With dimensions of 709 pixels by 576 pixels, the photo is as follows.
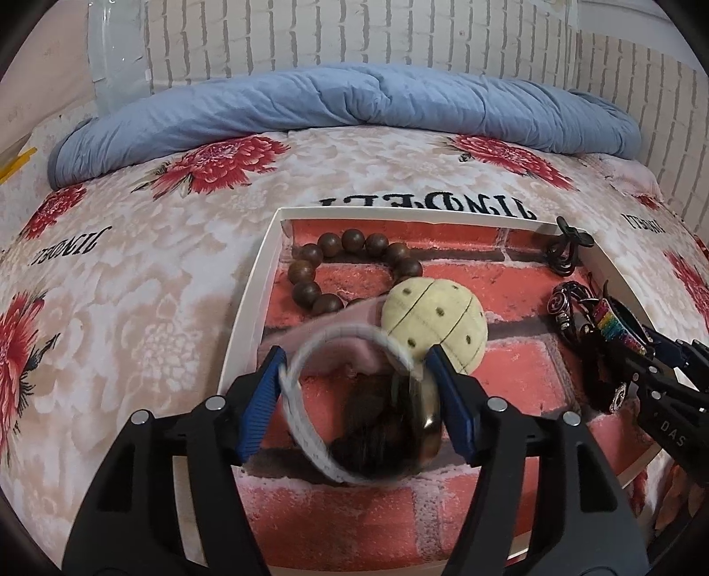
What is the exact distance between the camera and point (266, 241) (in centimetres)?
18.4

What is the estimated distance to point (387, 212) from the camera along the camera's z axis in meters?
0.220

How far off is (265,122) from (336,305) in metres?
0.510

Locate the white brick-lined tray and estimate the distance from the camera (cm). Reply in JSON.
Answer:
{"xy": [248, 310], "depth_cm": 14.8}

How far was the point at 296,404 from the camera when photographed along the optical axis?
10.5 cm

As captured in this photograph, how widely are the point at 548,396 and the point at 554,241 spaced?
165mm

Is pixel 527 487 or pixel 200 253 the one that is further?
pixel 200 253

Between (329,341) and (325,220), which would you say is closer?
(329,341)

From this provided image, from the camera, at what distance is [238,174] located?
1.166 ft

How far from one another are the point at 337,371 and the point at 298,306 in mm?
55

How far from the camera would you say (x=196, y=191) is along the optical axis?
0.320 metres

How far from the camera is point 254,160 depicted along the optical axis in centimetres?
39.6

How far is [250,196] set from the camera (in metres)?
0.300

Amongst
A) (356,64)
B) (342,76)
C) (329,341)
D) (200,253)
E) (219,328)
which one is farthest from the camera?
(356,64)

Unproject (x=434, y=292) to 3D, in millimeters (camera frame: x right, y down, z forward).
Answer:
(40, 5, 133)

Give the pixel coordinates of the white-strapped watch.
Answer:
(309, 425)

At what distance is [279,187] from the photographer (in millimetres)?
318

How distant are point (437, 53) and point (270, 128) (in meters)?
0.741

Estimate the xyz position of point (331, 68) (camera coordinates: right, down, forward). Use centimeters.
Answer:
(-5.6, -51.8, 51.3)
